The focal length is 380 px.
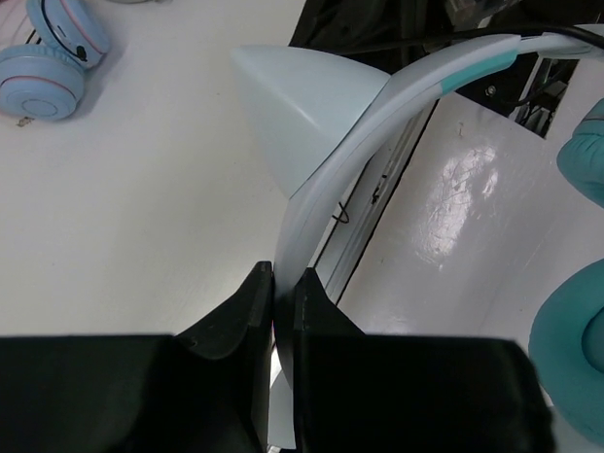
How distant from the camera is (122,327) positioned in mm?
414

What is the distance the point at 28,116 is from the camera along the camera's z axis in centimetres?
42.5

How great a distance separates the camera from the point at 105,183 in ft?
1.444

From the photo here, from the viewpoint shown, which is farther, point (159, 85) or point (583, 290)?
point (159, 85)

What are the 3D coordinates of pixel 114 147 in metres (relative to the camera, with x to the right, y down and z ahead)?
(-0.221, -0.093, 0.447)

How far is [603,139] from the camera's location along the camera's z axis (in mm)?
132

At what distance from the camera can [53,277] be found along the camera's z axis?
0.423m

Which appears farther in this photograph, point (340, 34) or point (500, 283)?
point (500, 283)

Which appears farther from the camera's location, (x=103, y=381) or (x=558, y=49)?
(x=558, y=49)

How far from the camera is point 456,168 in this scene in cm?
43.5

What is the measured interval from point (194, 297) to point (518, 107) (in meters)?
0.435

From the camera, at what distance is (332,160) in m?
0.111

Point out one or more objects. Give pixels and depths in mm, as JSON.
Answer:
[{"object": "cups", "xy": [585, 353], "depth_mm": 156}, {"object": "headband", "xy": [380, 110], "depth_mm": 108}]

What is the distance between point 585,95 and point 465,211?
206mm

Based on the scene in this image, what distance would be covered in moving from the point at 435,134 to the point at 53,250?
1.493ft

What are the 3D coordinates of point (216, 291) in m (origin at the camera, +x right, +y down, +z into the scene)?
(-0.094, 0.071, 0.421)

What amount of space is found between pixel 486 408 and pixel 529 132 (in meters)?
0.497

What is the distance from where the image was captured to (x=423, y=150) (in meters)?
0.439
